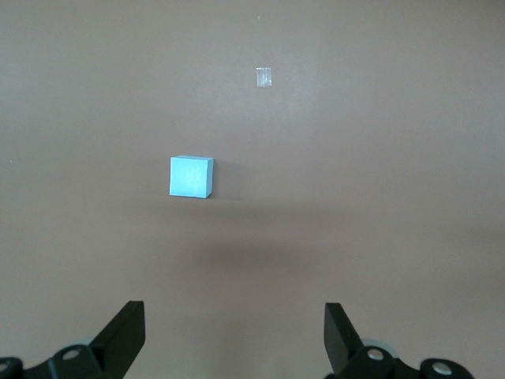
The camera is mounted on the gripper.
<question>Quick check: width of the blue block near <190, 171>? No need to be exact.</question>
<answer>~6 cm</answer>
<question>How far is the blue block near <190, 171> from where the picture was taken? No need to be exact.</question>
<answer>~48 cm</answer>
